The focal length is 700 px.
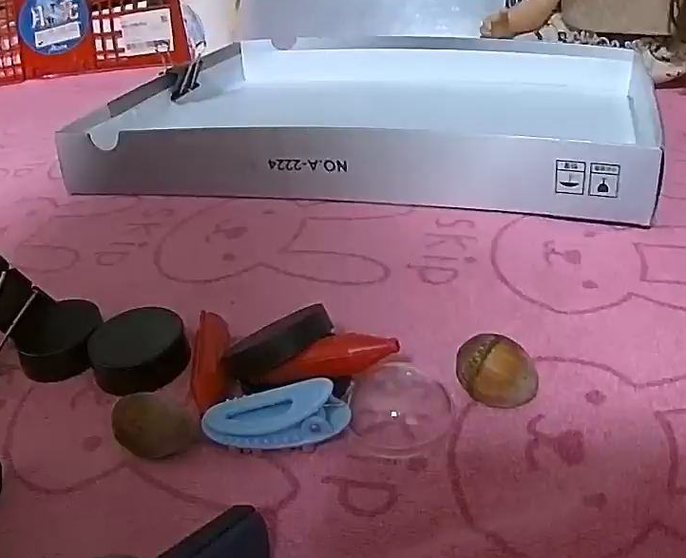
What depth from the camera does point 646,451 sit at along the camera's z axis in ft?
0.57

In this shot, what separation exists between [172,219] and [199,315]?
0.09 m

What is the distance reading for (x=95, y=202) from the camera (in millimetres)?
362

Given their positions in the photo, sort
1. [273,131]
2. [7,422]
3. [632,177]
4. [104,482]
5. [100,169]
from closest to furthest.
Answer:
[104,482], [7,422], [632,177], [273,131], [100,169]

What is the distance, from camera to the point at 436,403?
19.7 centimetres

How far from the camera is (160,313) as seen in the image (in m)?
0.23

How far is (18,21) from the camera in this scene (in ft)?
2.37

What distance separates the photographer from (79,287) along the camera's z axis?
0.28m

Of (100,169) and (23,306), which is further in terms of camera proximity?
(100,169)

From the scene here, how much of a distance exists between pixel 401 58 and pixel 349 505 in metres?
0.41

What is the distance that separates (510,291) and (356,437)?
9.0 cm

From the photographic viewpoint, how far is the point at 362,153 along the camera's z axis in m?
0.31

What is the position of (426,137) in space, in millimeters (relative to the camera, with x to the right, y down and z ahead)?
(34, -60, 296)

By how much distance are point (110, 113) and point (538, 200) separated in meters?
0.26

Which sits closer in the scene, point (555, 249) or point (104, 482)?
point (104, 482)

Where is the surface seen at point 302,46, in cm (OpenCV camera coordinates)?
(-3.7, -18.0, 53.3)

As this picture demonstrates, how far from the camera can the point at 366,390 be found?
0.20 m

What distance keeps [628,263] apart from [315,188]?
0.467 feet

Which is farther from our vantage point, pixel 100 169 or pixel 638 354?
pixel 100 169

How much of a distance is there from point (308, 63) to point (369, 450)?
1.336 feet

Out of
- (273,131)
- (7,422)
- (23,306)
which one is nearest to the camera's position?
(7,422)

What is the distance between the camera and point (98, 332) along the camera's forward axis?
22.9cm

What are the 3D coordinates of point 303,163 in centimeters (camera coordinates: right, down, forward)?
(-1.9, -5.2, 31.9)
